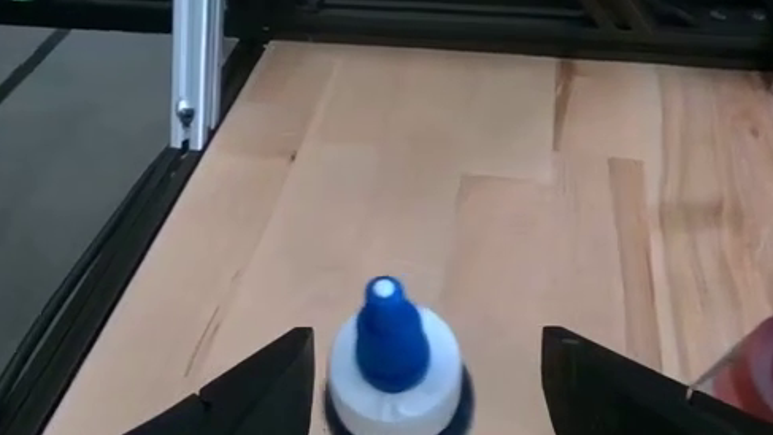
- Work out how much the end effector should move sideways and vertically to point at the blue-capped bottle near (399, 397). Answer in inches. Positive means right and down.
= [-0.3, +0.1]
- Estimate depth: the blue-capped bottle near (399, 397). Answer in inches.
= 3.8
